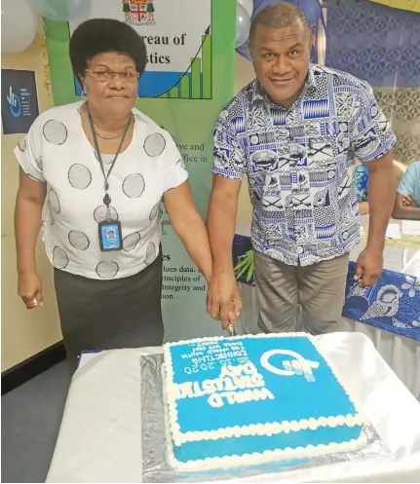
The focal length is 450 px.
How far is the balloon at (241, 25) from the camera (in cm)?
160.6
